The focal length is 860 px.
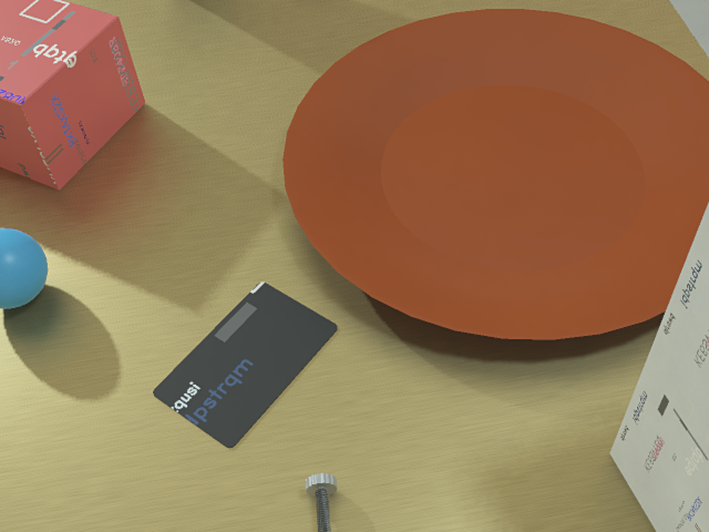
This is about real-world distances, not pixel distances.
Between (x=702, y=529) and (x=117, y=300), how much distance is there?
1.009 ft

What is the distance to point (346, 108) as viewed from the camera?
535 mm

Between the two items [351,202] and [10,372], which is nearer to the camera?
[10,372]

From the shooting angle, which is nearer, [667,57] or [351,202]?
[351,202]

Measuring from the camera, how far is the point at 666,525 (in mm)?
361

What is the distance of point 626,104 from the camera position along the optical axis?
1.747 ft

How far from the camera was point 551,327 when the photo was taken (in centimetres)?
41.8

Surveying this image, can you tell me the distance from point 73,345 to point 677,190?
34.2 cm

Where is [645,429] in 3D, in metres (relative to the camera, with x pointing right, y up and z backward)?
(0.119, -0.067, -0.353)

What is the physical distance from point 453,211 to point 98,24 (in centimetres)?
23.8

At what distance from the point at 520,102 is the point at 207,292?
232mm

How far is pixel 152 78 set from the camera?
58.6 cm

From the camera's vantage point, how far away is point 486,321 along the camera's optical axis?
0.423 metres

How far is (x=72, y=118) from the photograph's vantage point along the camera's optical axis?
1.676 ft

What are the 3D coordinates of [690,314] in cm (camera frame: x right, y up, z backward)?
(11.5, -1.6, -29.3)

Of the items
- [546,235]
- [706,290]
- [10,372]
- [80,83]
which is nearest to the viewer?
[706,290]

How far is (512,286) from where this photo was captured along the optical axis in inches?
17.71
